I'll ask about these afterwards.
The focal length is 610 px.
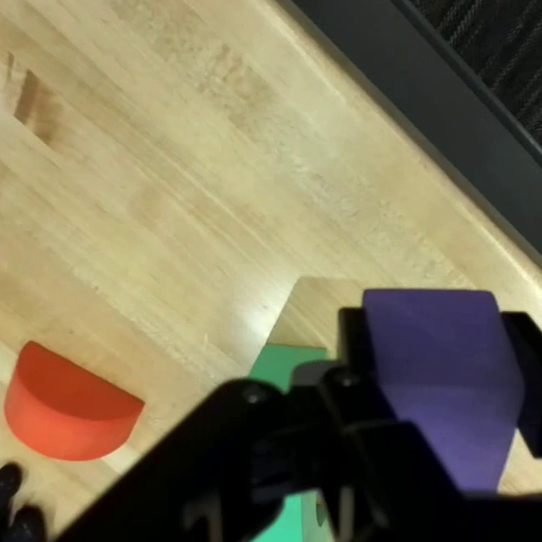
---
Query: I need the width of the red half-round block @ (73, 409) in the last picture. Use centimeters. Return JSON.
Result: {"answer_cm": 5.3}
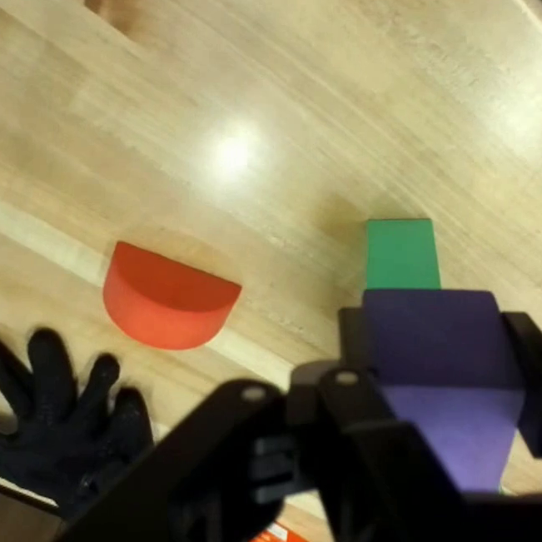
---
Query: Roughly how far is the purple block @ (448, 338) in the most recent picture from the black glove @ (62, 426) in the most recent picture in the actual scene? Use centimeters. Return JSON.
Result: {"answer_cm": 39.0}
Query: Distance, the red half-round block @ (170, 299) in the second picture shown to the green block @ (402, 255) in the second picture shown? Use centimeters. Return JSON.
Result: {"answer_cm": 13.7}
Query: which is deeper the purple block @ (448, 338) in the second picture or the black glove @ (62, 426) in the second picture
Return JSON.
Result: {"answer": "black glove"}
